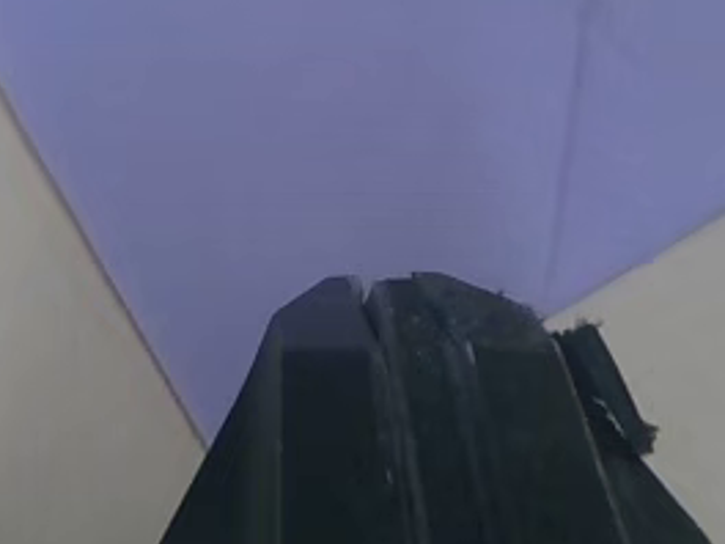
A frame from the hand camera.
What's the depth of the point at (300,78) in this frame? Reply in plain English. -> About 11 centimetres.
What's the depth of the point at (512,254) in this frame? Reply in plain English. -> About 10 centimetres.
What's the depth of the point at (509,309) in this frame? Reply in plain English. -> About 8 centimetres.
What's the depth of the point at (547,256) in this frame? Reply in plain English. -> About 10 centimetres.
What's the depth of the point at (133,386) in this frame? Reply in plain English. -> About 10 centimetres.
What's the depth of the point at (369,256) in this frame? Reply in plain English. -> About 10 centimetres.
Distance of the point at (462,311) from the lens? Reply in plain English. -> Roughly 8 centimetres from the viewpoint.
